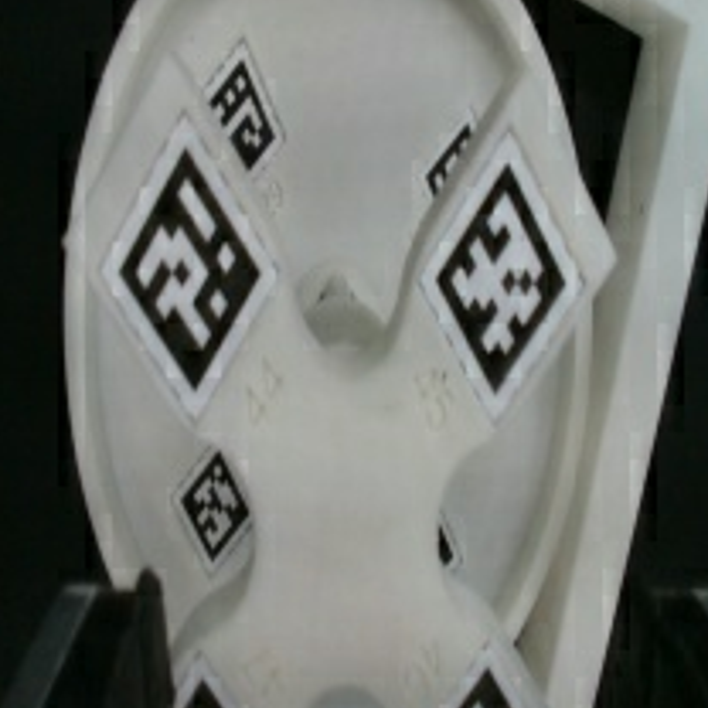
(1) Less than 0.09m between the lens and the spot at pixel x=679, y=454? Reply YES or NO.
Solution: NO
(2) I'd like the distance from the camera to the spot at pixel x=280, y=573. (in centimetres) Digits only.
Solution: 11.7
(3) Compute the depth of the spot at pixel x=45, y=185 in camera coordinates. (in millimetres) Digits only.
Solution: 213
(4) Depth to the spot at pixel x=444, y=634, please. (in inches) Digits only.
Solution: 4.7
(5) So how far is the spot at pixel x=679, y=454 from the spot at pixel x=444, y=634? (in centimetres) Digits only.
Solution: 16.6
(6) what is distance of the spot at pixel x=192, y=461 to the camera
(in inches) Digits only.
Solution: 8.9
